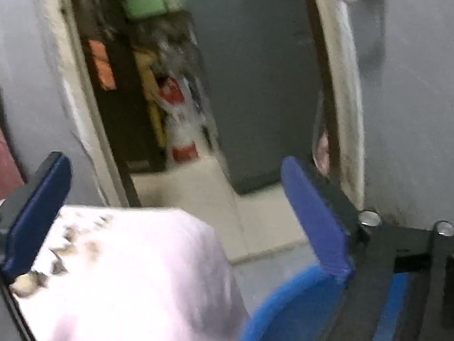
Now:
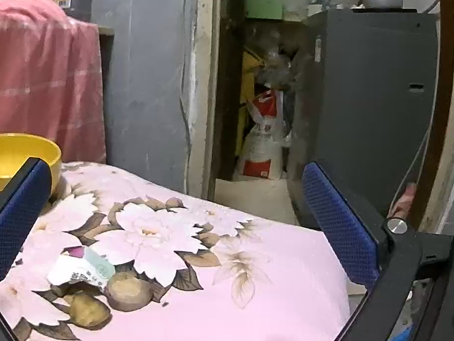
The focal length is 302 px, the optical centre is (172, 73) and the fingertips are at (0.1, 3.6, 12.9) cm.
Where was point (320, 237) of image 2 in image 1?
[173, 213]
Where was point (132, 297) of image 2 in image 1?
[26, 287]
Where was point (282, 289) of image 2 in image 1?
[123, 262]
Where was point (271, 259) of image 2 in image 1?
[120, 240]
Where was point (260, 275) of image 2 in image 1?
[107, 253]
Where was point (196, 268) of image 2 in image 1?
[64, 259]
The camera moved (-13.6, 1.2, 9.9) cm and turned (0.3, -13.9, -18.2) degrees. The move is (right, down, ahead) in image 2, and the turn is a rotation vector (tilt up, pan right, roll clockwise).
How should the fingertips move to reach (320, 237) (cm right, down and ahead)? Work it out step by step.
Match in image 1: (173, 213)
Lens distortion: too large to triangulate
Depth ≈ 27.3 cm
Right of the camera ≈ 16.6 cm
Down from the camera ≈ 18.4 cm
Offset = (right, down, depth) − fingertips = (16.6, 18.4, 27.3) − (0.1, 3.6, 12.9) = (16.5, 14.8, 14.4) cm
Is that point where the fingertips would close? no
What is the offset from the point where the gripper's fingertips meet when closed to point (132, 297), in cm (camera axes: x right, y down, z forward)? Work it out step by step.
Match in image 1: (26, 287)
Lens distortion: too large to triangulate
Depth ≈ 19.0 cm
Right of the camera ≈ -3.2 cm
Down from the camera ≈ 17.9 cm
Offset = (right, down, depth) − fingertips = (-3.2, 17.9, 19.0) − (0.1, 3.6, 12.9) = (-3.3, 14.3, 6.1) cm
Is that point where the fingertips would close? no
